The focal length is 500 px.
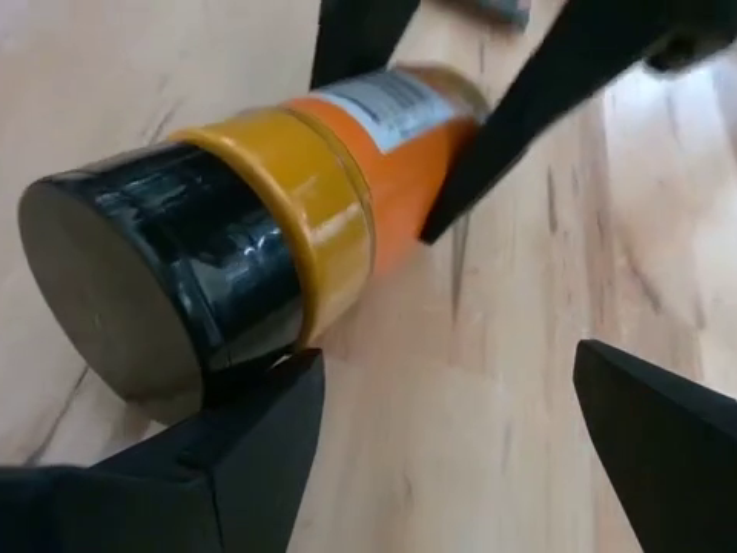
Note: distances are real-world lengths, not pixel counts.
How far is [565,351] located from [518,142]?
0.09 metres

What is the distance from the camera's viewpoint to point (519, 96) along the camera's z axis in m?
0.10

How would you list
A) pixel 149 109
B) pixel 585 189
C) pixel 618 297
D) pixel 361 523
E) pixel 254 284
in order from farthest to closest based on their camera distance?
1. pixel 585 189
2. pixel 618 297
3. pixel 149 109
4. pixel 361 523
5. pixel 254 284

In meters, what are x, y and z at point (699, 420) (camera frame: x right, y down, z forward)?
(0.046, 0.020, 0.065)

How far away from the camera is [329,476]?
0.12m

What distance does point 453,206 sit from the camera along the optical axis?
4.49 inches

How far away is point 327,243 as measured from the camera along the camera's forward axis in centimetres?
8.5

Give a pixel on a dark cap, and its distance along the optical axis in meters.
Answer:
(137,284), 0.072 meters

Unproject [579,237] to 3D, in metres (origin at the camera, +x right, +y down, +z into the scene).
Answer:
(0.086, -0.016, 0.197)

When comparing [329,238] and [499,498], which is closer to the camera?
[329,238]

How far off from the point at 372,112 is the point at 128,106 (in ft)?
0.33

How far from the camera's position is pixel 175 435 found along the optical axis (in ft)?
0.22

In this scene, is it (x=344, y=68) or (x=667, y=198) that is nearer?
(x=344, y=68)

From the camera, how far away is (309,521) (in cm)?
11.8

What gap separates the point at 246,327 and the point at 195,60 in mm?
140

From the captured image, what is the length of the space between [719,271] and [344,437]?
19.3 centimetres

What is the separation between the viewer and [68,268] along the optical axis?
0.08 m

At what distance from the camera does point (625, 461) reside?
0.08 metres
